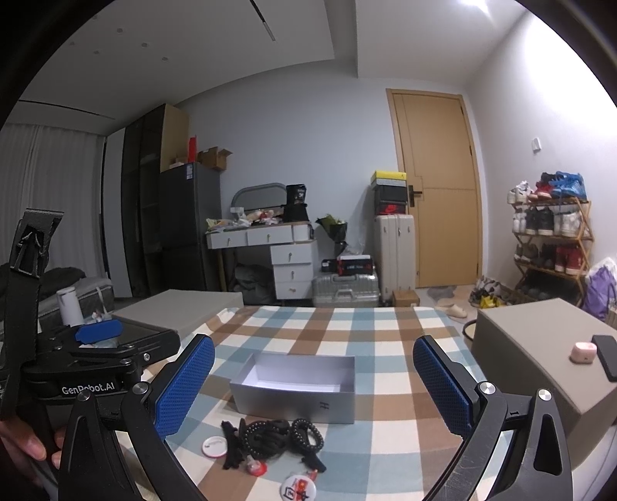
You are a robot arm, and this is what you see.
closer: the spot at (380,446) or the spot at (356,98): spot at (380,446)
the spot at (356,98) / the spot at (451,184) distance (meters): 1.32
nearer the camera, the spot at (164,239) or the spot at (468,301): spot at (468,301)
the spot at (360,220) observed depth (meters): 2.24
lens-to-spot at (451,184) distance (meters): 2.03
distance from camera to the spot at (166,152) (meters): 1.98
